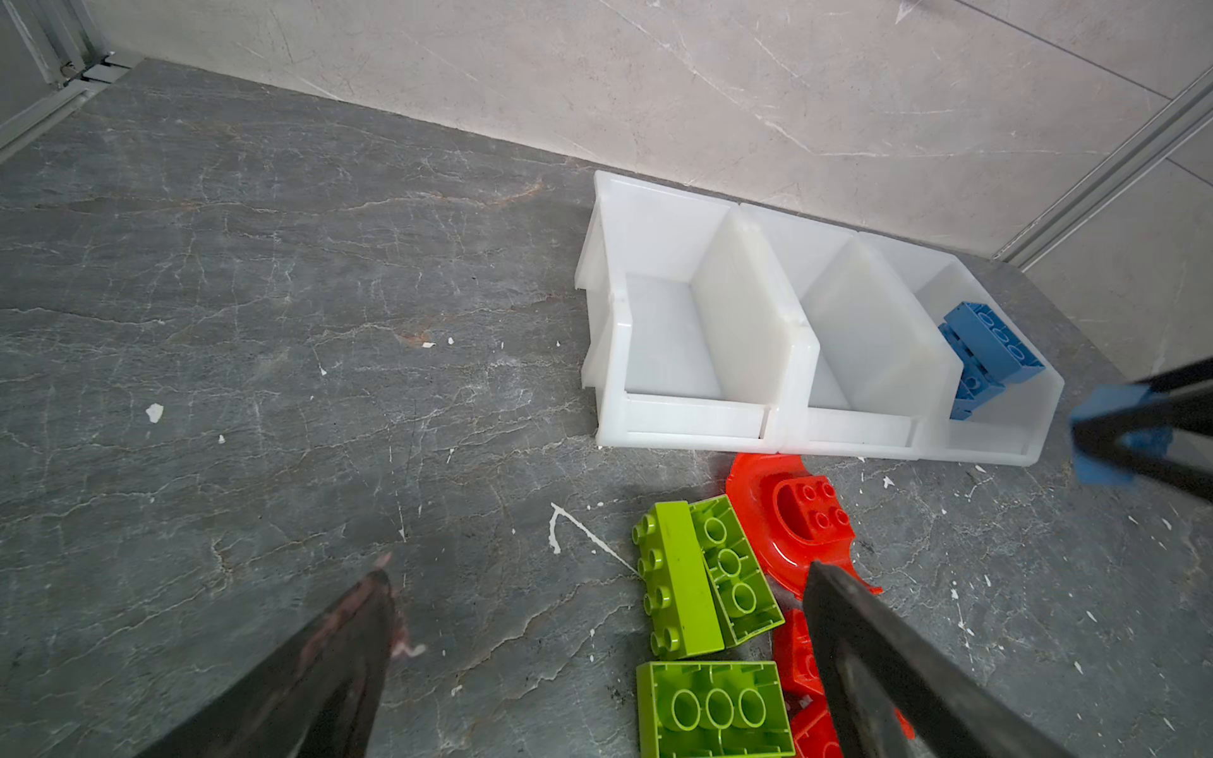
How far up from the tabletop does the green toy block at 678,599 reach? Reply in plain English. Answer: It's 3.3 cm tall.
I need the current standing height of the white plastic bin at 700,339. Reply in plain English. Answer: Its top is 8.0 cm up.
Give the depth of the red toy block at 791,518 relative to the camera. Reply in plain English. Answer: Close to 26.1 cm.
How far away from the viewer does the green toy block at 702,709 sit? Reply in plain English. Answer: I'd say 18.1 cm.
